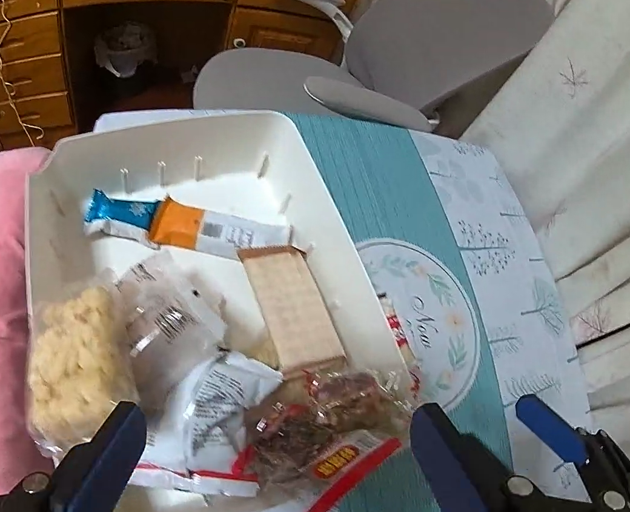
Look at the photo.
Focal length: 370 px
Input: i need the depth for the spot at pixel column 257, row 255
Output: approximately 326 mm
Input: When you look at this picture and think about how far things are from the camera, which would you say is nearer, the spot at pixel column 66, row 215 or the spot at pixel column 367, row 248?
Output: the spot at pixel column 66, row 215
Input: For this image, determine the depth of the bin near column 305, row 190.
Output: approximately 342 mm
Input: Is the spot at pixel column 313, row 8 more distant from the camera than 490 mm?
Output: yes
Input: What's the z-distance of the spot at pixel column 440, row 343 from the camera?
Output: approximately 385 mm
